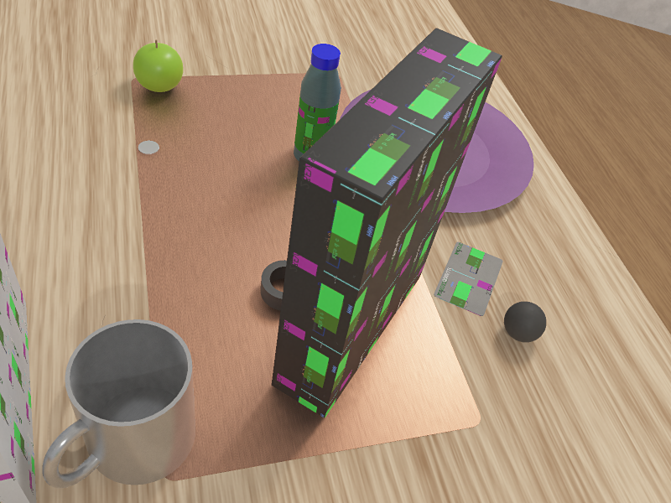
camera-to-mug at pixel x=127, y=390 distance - 546 mm
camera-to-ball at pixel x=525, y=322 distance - 614 mm
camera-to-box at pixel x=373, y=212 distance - 372 mm
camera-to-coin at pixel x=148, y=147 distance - 747 mm
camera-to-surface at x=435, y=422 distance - 571 mm
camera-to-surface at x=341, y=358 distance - 490 mm
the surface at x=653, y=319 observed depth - 684 mm
